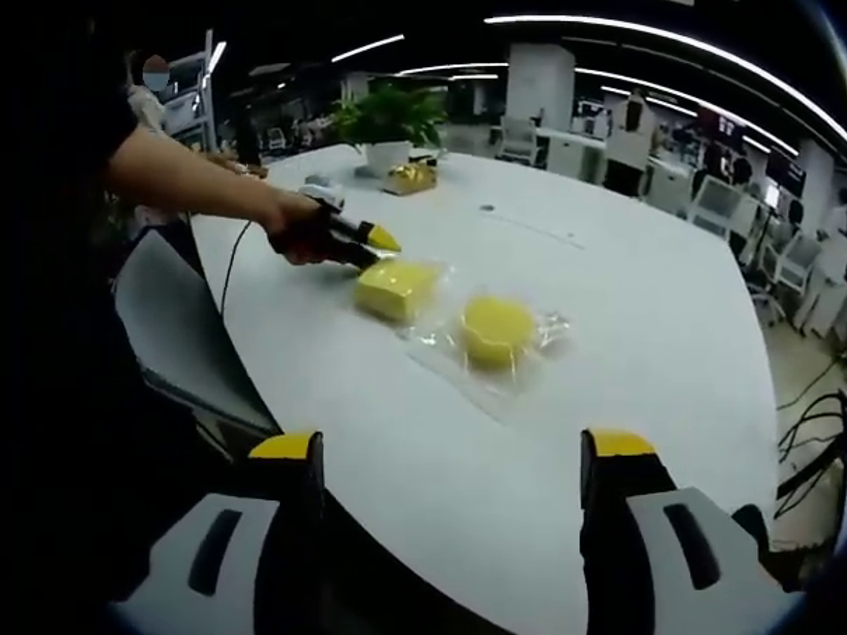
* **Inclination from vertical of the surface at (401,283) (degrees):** 89°
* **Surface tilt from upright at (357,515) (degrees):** 90°
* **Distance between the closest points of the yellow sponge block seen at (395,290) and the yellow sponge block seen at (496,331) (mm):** 62 mm
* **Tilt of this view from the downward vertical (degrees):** 49°
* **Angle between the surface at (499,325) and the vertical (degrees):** 81°
